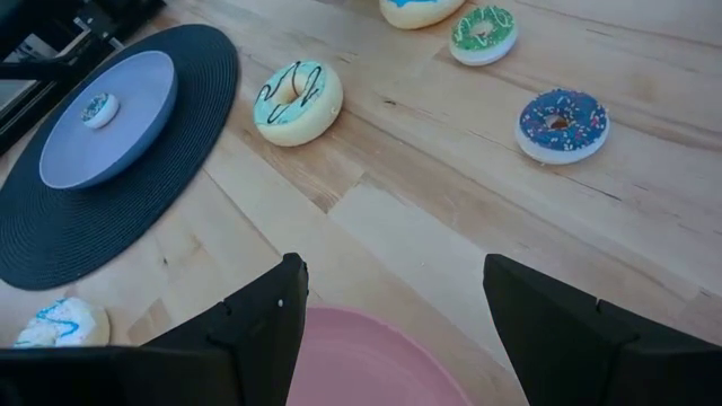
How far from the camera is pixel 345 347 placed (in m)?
0.20

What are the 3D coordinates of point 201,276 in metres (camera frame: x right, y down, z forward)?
(-0.126, 0.056, 0.286)

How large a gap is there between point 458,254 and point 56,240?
0.42m

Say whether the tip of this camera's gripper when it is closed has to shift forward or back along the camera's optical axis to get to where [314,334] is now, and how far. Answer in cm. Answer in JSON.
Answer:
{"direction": "forward", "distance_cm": 10.0}

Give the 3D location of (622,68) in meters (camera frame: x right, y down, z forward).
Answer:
(0.166, -0.088, 0.232)

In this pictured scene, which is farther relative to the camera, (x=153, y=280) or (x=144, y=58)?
(x=144, y=58)

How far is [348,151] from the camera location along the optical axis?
0.29 metres

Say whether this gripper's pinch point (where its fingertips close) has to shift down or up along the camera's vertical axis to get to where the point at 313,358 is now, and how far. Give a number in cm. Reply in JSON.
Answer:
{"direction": "down", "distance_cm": 6.9}

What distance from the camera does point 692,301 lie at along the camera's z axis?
0.541ft

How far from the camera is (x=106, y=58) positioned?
0.58 meters

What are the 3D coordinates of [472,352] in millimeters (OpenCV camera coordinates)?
(57, 76, 189)

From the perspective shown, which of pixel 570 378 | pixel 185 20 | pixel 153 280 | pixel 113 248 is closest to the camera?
pixel 570 378

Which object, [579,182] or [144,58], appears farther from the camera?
[144,58]

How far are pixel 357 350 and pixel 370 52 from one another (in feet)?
0.84

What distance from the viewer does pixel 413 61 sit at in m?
0.31

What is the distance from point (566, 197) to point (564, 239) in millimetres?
26

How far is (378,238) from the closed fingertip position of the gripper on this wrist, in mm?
133

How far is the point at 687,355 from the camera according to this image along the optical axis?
4.7 centimetres

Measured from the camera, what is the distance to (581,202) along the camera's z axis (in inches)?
8.00

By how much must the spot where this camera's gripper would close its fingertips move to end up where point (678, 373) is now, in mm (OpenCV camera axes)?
(32, 4, -61)

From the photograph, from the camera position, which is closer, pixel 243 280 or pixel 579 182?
pixel 579 182

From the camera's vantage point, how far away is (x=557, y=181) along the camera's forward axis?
214mm

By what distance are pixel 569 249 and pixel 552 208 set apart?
2.6cm

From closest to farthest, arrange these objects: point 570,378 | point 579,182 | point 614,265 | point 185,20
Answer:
point 570,378 < point 614,265 < point 579,182 < point 185,20

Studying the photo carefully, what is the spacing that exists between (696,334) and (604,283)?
3.8 cm

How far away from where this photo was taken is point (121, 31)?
0.57 meters

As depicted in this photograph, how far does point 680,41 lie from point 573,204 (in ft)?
0.43
